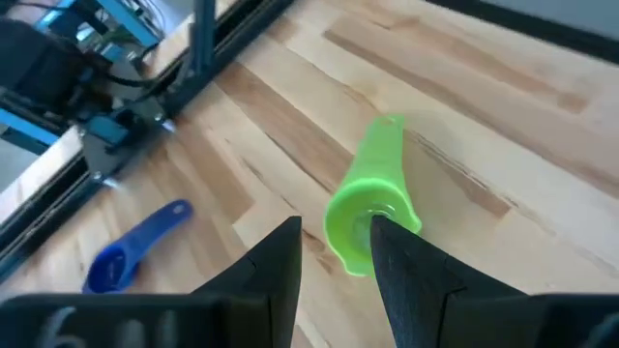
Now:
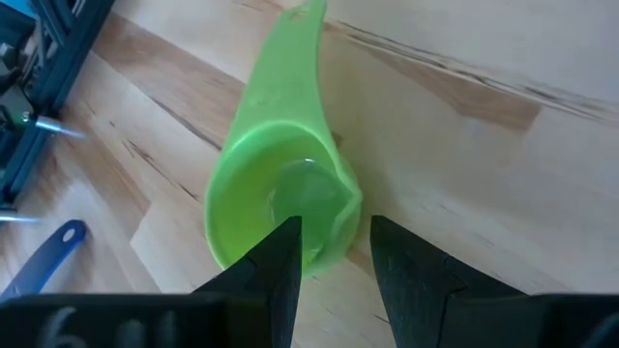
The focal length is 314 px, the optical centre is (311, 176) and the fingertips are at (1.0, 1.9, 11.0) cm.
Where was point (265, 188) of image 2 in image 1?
[359, 215]
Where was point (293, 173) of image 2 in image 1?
[376, 210]
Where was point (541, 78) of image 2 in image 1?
[513, 194]
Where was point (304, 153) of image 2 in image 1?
[386, 200]
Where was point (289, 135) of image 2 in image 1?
[382, 189]
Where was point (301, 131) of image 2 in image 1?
[391, 189]
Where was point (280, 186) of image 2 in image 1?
[368, 215]
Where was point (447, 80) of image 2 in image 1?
[467, 181]
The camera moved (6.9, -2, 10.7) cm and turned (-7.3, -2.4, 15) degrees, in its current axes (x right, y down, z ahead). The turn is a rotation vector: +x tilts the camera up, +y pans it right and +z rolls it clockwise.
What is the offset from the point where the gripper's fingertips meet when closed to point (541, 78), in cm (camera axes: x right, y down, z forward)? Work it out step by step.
Same point in image 1: (513, 194)
Lens distortion: small
Without the rotation = (513, 194) rotated by (7.3, 2.4, -15) degrees = (527, 97)
Parallax in y = 97 - 78 = 19 px
Pixels from centre = 97 - 176 = -79 px
Depth = (focal length × move down - pixels from centre × move ahead) / parallax = (314 × (-2) - (-79) × 10.7) / 19 = (-628 - (-845.3)) / 19 = 217.3 / 19 = 11.4 cm
Right of the camera = (x - centre x) × depth / focal length = (541 - 311) × 11.4 / 314 = 8.4 cm
Down from the camera = (y - centre y) × depth / focal length = (78 - 176) × 11.4 / 314 = -3.6 cm
From the fingertips = (right, down, depth) - fingertips = (8.4, -3.6, 11.4) - (1.0, 1.9, 11.0) = (7.4, -5.5, 0.4) cm
Between the fingers? no
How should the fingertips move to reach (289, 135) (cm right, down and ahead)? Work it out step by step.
Same point in image 1: (382, 189)
Lens distortion: small
Without the rotation = (382, 189) rotated by (7.3, 2.4, -15) degrees = (392, 128)
Parallax in x = 392 - 289 = 103 px
Pixels from centre = 392 - 311 = 81 px
Depth = (focal length × move right - pixels from centre × move ahead) / parallax = (314 × 6.9 - 81 × 10.7) / 103 = (2166.6 - 866.7) / 103 = 1299.9 / 103 = 12.6 cm
Right of the camera = (x - centre x) × depth / focal length = (289 - 311) × 12.6 / 314 = -0.9 cm
Down from the camera = (y - centre y) × depth / focal length = (135 - 176) × 12.6 / 314 = -1.6 cm
From the fingertips = (right, down, depth) - fingertips = (-0.9, -1.6, 12.6) - (1.0, 1.9, 11.0) = (-1.9, -3.5, 1.6) cm
Between the fingers? no
